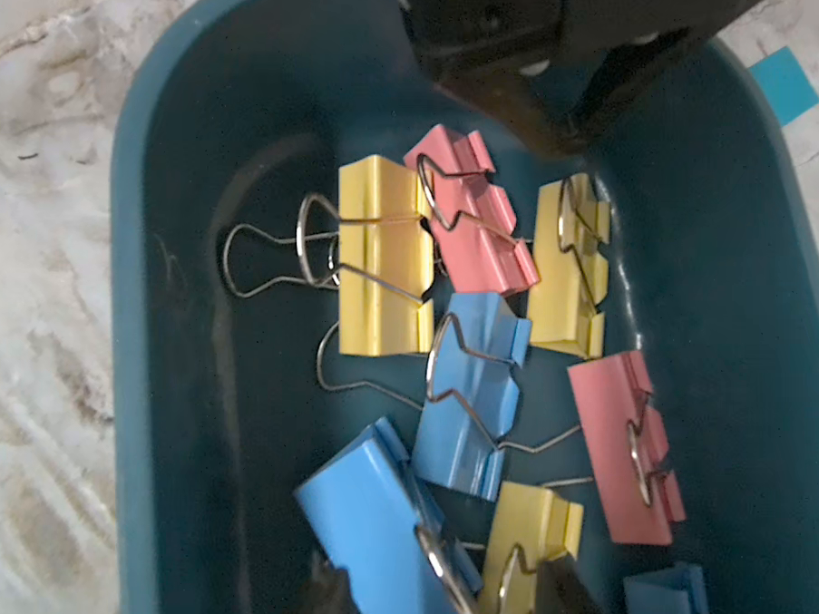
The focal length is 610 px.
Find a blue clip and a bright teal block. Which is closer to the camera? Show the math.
Blue clip: pixel (388, 544), depth ~ 14.3 cm
Bright teal block: pixel (784, 82), depth ~ 23.4 cm
Compare the depths: 14.3 < 23.4
Closer to the camera: blue clip
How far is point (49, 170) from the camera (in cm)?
16.8
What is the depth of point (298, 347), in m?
0.175
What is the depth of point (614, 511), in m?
0.186
